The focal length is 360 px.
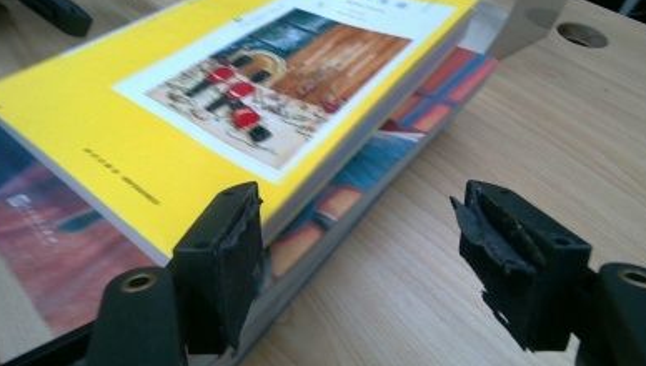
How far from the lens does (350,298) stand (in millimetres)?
175

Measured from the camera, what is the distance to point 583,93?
29.3 centimetres

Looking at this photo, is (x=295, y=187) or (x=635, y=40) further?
(x=635, y=40)

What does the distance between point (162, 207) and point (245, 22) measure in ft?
0.414

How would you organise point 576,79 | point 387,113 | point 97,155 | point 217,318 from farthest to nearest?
point 576,79, point 387,113, point 97,155, point 217,318

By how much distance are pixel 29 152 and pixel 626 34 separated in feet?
1.654

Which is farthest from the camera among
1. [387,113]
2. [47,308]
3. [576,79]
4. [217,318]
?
[576,79]

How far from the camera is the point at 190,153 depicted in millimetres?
141

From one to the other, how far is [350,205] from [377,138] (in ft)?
0.132

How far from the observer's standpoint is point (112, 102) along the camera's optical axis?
159 millimetres

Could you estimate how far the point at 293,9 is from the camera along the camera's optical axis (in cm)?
21.5

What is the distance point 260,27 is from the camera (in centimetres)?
20.1

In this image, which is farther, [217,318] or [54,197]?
[54,197]

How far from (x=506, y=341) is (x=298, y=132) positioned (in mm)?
136

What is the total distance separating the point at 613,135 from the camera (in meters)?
0.263

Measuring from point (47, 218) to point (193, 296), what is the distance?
103 mm

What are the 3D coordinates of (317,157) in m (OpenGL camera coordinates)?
(-0.002, 0.010, -0.136)

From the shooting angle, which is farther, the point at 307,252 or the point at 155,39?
the point at 155,39

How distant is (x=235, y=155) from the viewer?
0.459 feet

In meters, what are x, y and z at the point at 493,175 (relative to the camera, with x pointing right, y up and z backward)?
(0.110, 0.005, -0.230)

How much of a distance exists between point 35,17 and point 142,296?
367 mm

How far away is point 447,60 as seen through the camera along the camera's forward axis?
8.47 inches

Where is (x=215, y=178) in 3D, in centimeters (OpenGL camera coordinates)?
(-3.9, 0.2, -13.3)
